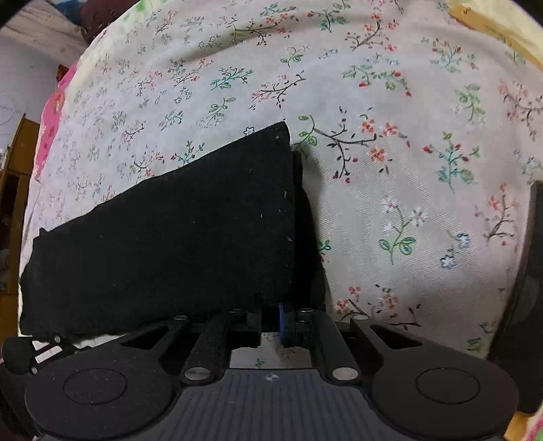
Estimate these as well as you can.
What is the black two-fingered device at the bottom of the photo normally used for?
It is used for gripping and picking up objects.
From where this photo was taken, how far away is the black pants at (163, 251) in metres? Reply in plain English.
Maybe 0.169 m.
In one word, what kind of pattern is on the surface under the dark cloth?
Floral
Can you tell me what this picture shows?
A dark, folded piece of clothing or cloth lies on a light fabric printed with small flowers, with a black gripper at the bottom of the view.
